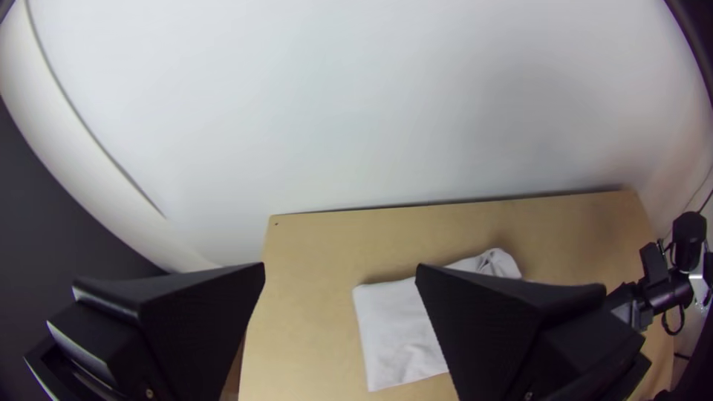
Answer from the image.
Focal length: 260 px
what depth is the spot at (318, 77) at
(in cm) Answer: 35.0 cm
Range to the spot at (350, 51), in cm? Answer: 31.4 cm
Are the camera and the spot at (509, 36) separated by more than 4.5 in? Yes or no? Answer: Yes
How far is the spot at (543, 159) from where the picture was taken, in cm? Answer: 44.9 cm
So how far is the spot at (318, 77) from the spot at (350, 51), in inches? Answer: 2.5 in
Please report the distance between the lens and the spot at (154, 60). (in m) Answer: 0.291 m
